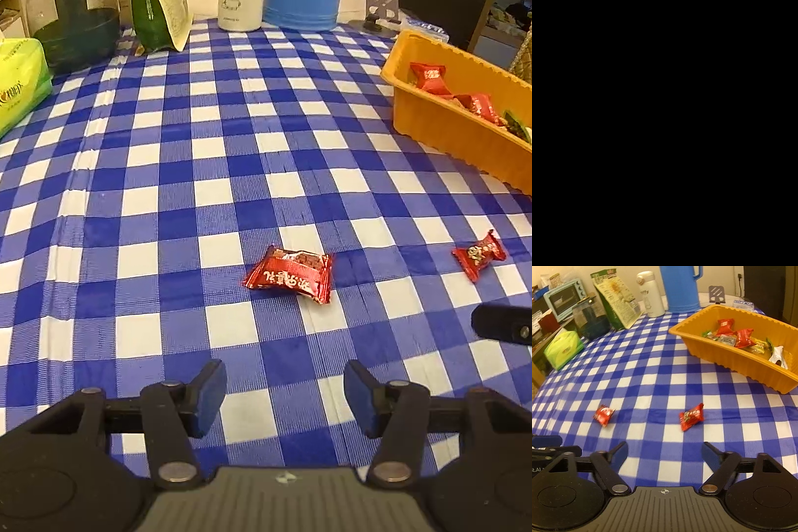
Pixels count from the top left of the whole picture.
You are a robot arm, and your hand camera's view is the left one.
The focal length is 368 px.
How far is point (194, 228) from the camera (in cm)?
24.9
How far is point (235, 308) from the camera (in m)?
0.22
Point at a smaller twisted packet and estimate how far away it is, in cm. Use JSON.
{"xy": [478, 254], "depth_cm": 24.9}
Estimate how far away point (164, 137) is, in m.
0.30
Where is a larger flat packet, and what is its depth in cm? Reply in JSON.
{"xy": [290, 275], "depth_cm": 22.1}
